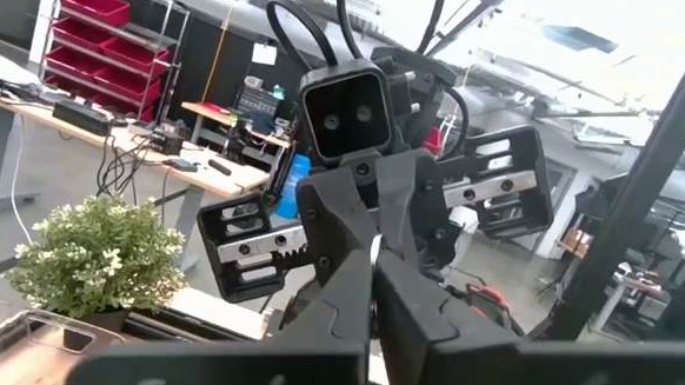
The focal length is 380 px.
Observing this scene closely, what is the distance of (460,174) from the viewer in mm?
210

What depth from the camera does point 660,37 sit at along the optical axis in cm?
339.9

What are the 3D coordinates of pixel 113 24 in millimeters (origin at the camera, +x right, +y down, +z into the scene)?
(-2483, -1825, 4121)

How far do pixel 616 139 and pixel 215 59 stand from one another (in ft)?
16.875

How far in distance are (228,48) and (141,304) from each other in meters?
4.599

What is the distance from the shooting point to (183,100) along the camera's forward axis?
14.974ft

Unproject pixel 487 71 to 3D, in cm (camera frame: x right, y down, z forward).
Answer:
(181.3, -151.1, 479.8)

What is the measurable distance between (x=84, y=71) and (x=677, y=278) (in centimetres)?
708.4

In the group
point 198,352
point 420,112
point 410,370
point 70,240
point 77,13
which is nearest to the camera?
point 198,352

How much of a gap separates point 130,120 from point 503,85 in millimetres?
4312

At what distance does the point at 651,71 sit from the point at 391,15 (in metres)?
2.738

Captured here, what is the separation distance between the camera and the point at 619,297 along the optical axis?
15.105ft

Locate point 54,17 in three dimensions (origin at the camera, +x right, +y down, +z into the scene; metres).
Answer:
(-3.186, -1.941, 4.199)

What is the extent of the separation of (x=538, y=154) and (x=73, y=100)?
2431 millimetres

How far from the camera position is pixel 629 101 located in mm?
4526

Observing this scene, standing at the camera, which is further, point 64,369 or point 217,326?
point 217,326

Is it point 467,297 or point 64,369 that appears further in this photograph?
point 467,297

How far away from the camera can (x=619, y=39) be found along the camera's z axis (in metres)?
3.603

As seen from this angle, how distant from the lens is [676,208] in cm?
483.9

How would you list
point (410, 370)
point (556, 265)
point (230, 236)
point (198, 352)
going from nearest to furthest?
1. point (198, 352)
2. point (410, 370)
3. point (230, 236)
4. point (556, 265)

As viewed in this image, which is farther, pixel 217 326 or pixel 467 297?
pixel 467 297

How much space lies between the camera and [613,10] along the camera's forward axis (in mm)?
3289

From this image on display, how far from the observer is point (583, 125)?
492.1cm
